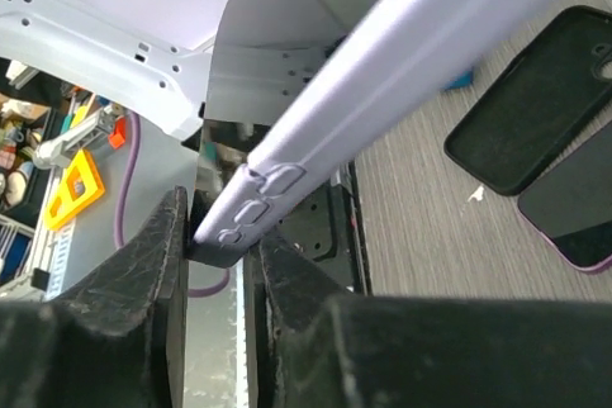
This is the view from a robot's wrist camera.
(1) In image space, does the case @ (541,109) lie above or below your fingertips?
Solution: The case @ (541,109) appears above the fingertips in the picture.
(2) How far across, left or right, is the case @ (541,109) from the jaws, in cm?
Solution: The left-right offset of the case @ (541,109) with respect to the end effector is 23.3 centimeters to the right.
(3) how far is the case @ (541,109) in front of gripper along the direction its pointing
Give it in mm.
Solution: Along the gripper's pointing direction, the case @ (541,109) lies ahead of the fingertips by 194 millimeters.
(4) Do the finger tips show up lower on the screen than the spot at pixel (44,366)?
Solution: No.
